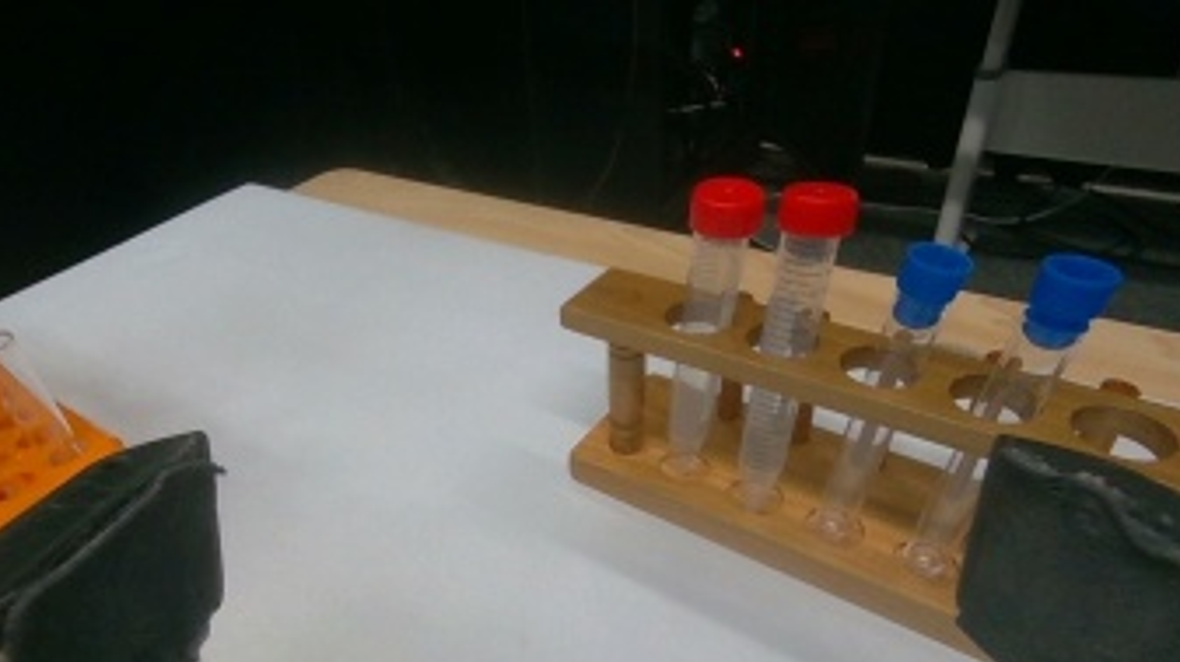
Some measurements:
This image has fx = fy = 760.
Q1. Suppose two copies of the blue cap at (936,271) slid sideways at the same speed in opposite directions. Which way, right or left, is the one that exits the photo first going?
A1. right

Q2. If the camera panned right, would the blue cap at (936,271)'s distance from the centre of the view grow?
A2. no

